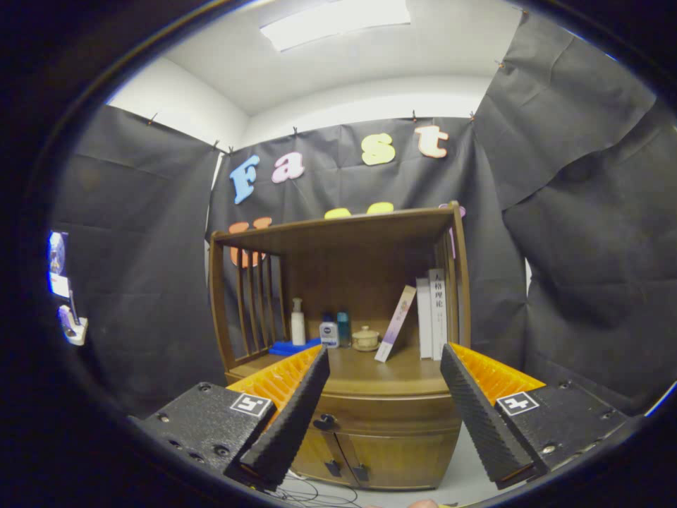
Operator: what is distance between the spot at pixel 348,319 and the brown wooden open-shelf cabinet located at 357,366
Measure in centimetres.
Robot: 24cm.
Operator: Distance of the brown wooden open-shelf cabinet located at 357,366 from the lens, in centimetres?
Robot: 50cm.
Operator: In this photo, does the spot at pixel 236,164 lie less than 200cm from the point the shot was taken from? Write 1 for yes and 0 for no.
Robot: 1
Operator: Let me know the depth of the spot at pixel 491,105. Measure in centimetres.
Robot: 74cm.
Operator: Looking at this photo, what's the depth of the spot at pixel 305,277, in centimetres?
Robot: 82cm.
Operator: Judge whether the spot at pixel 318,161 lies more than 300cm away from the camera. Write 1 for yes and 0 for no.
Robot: 0
